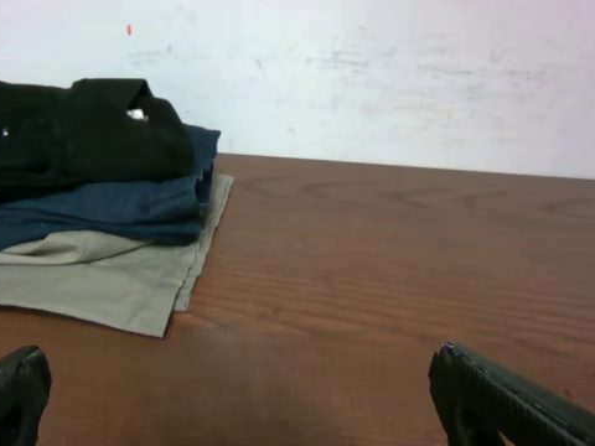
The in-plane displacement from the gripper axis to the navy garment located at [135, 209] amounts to 0.092 m to the left and 0.070 m down.
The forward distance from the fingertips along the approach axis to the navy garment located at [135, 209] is 0.246 m.
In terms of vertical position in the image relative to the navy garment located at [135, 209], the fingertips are further down.
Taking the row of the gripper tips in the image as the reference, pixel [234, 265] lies above it.
